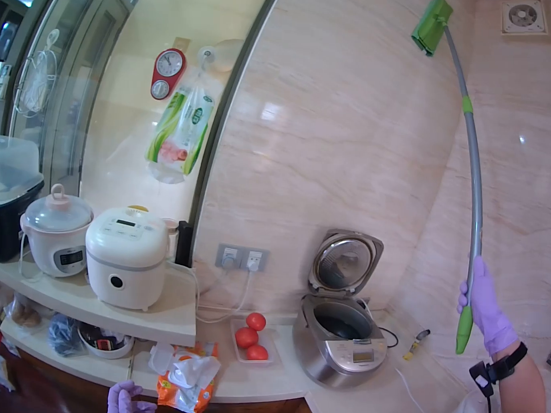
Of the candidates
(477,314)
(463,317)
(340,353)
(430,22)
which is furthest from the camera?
(430,22)

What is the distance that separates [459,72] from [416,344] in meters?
1.10

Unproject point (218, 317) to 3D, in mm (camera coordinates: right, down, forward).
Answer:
(-228, 422, 860)

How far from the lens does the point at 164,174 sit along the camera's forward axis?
27.04 inches

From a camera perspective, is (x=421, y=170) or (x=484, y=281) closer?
(x=484, y=281)

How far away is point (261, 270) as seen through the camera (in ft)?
2.79

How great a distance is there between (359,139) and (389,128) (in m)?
0.14

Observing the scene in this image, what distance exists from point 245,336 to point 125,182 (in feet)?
4.00

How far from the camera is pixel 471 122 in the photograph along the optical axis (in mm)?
442

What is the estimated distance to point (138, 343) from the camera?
0.60m

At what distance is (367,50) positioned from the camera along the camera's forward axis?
0.69 metres

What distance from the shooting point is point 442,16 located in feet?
2.18

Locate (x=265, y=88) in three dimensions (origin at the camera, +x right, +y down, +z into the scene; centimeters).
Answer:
(-3.8, -34.7, 67.4)

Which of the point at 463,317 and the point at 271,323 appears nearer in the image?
the point at 463,317

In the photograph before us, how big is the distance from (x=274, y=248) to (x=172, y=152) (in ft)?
1.50

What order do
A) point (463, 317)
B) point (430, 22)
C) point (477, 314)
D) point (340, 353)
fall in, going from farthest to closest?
point (430, 22) → point (340, 353) → point (463, 317) → point (477, 314)

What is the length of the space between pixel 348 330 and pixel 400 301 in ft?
1.35

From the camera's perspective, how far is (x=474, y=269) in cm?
32.7

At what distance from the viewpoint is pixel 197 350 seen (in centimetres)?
62.6

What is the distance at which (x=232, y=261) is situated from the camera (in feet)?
2.61

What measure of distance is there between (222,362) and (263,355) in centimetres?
13.7

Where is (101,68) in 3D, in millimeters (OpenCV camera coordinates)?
(-1178, -868, 1116)
